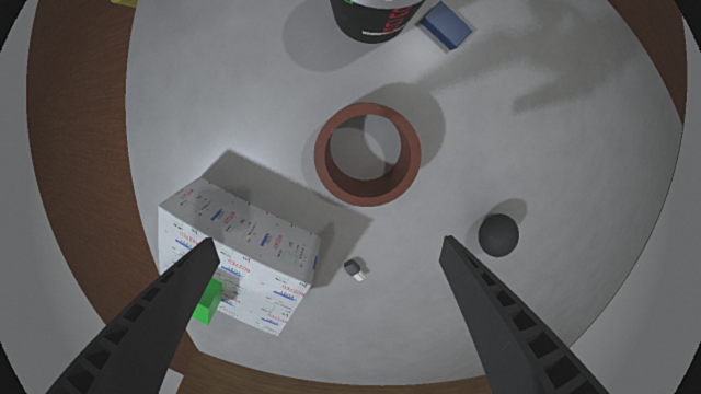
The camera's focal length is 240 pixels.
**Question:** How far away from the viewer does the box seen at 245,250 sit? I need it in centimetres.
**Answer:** 21.0

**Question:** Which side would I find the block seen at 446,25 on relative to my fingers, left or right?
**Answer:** right

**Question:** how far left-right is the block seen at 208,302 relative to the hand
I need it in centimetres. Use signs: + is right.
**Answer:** -13.1

